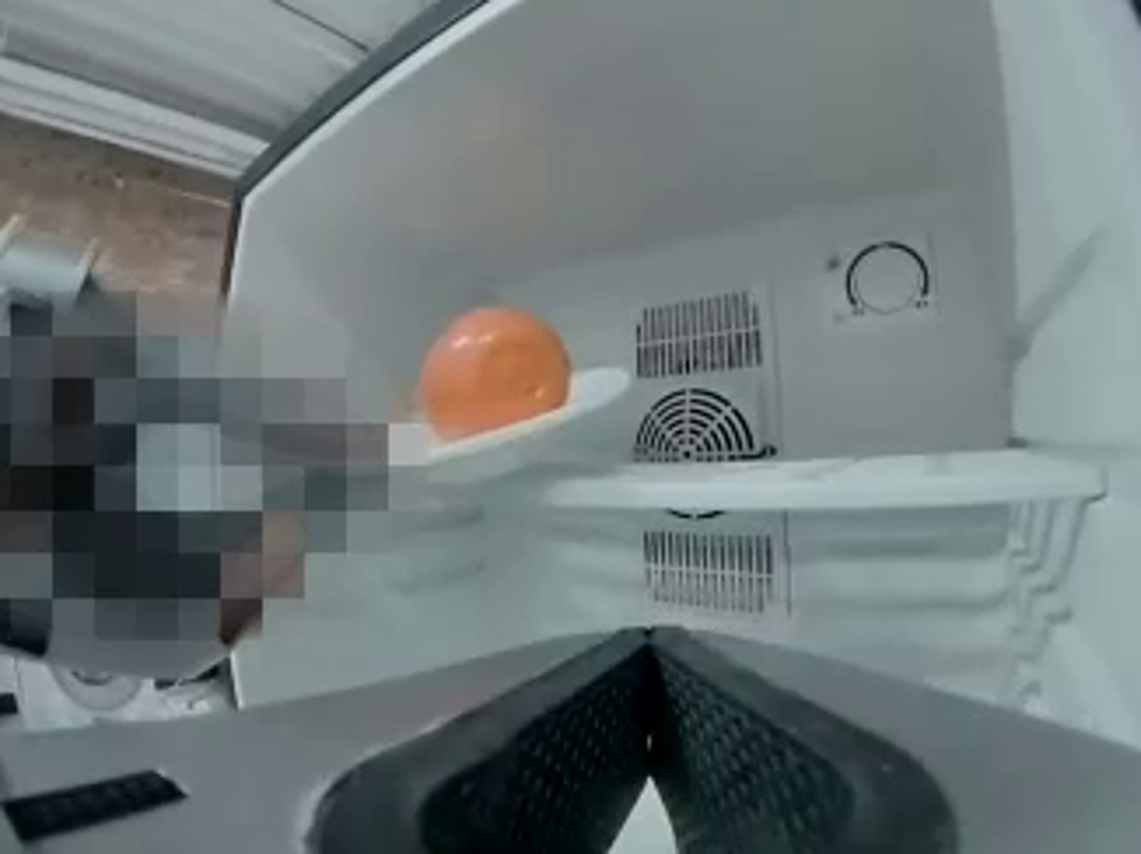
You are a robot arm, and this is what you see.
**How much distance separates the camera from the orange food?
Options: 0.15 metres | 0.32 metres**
0.15 metres

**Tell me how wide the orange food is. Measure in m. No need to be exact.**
0.05 metres

